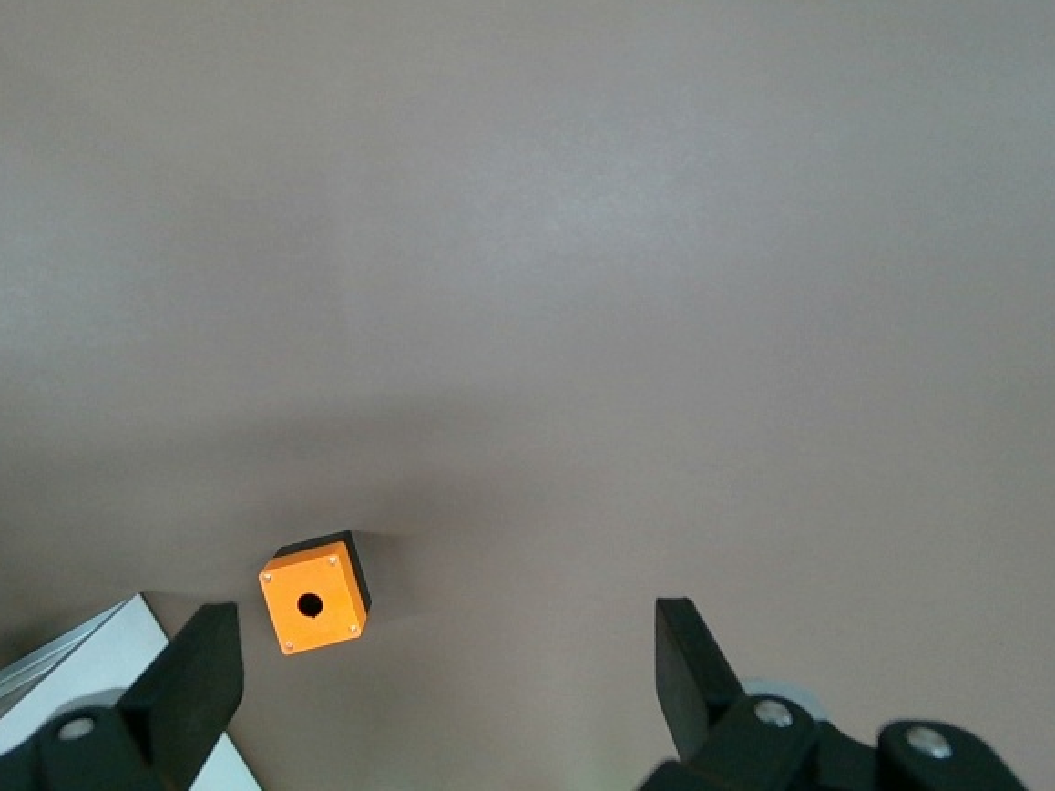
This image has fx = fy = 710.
<question>Tell me if the orange box would slide into a 2 inches opening without touching the sides.
(A) Yes
(B) No</question>
<answer>(B) No</answer>
